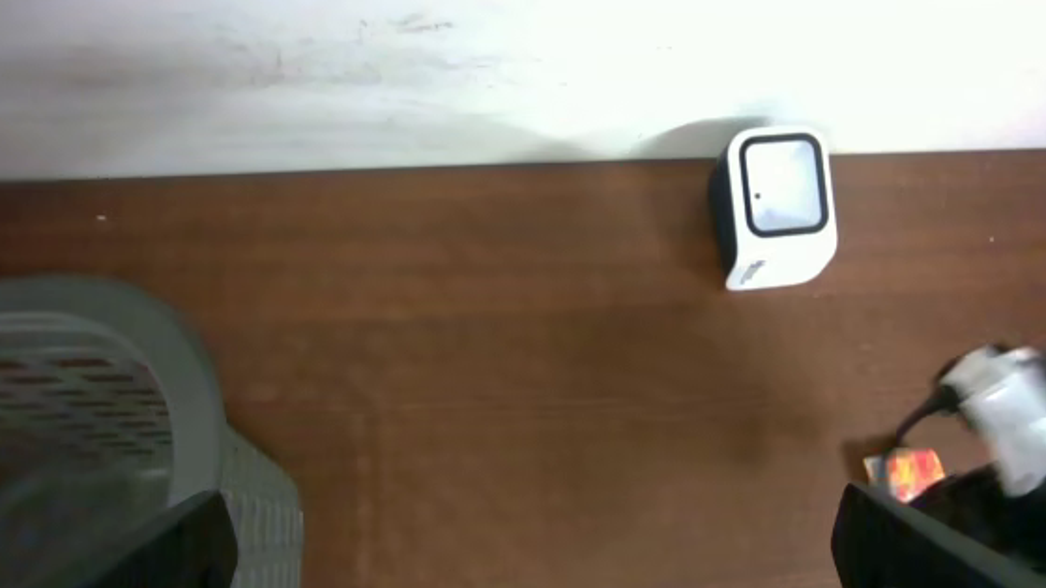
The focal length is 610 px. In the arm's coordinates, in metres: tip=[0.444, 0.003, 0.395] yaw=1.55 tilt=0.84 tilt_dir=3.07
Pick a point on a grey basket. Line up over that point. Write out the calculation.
Grey basket: at (85, 435)
Where the gripper would land: (502, 541)
Offset right in the picture ≈ -0.278 m
Offset up in the picture ≈ 0.060 m
Picture right, in the arm's axes = (cos(yaw), sin(yaw)) = (cos(1.55), sin(1.55)) = (0.021, 1.000)
Picture up, in the arm's axes = (-sin(yaw), cos(yaw)) = (-1.000, 0.021)
Move = offset right × picture right + offset up × picture up = -0.278 × (0.021, 1.000) + 0.060 × (-1.000, 0.021) = (-0.066, -0.277) m
Goal = tip + move = (0.444, 0.003) + (-0.066, -0.277) = (0.378, -0.274) m
Distance to move = √((-0.066)² + (-0.277)²) = 0.285 m
Already lined up (within 0.02 m)? 0.285 ≥ 0.02, so no
